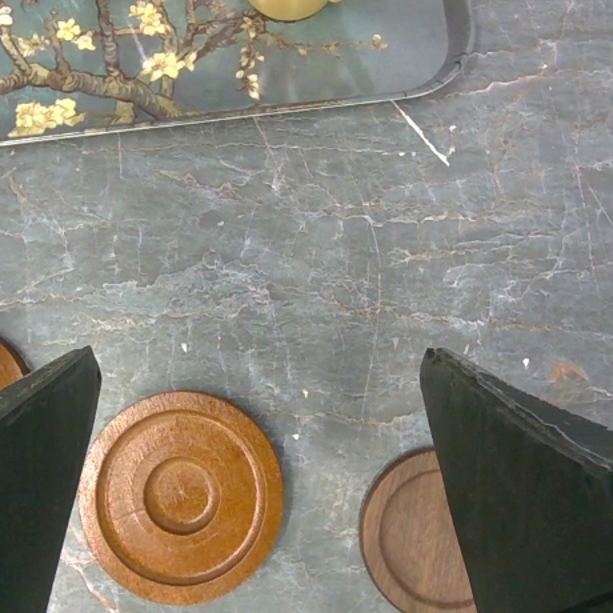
[request] Along the line the hand is pointing, how far ahead of the fingertips does the orange-brown coaster located at (x=181, y=476) lie? Report lengths in inches. Leave out the unit.
[reply] 1.5
[request] Determine whether the orange-brown coaster located at (x=181, y=476) is positioned to the right of the gripper in the frame. (yes/no)
[reply] no
